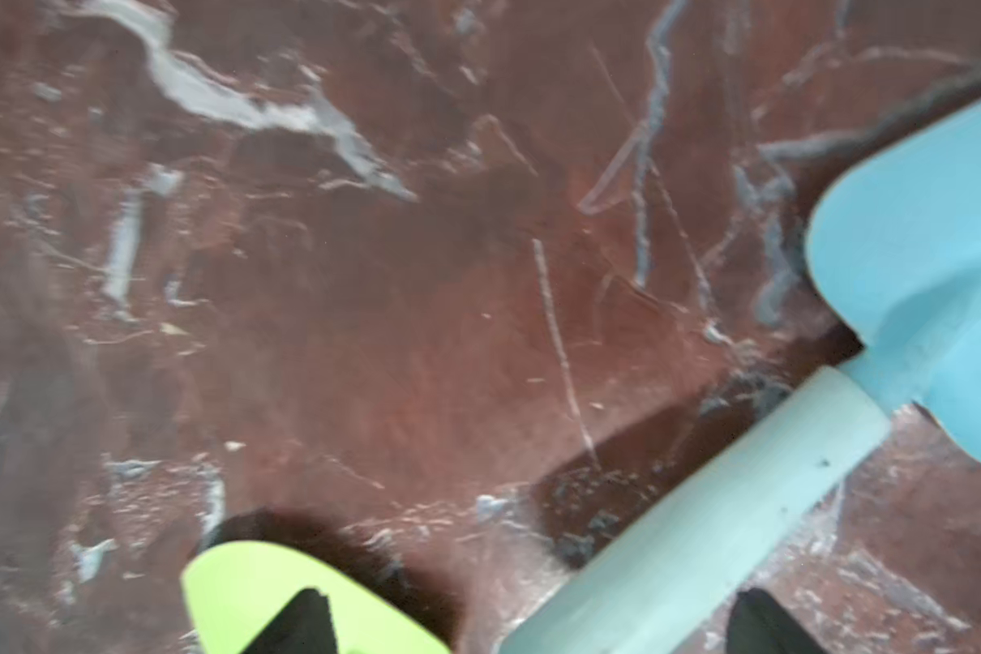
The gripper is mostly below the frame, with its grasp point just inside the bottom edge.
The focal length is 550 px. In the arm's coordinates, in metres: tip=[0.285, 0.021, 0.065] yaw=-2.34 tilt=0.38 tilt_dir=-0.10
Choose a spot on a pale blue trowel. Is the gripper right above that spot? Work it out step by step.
Pale blue trowel: at (816, 449)
Where the gripper would land: (581, 468)
Gap right in the image ≈ 0.053 m
Gap up in the image ≈ 0.017 m
Image right, in the arm's axes = (cos(yaw), sin(yaw)) = (cos(-2.34), sin(-2.34)) = (-0.696, -0.718)
Image up, in the arm's axes = (-sin(yaw), cos(yaw)) = (0.718, -0.696)
Move = gap right × image right + gap up × image up = 0.053 × (-0.696, -0.718) + 0.017 × (0.718, -0.696) = (-0.025, -0.050) m
Target = tip + move = (0.285, 0.021) + (-0.025, -0.050) = (0.260, -0.029) m
Length of the move = √((-0.025)² + (-0.050)²) = 0.056 m
Lined up (within 0.02 m)? 0.056 ≥ 0.02, so no
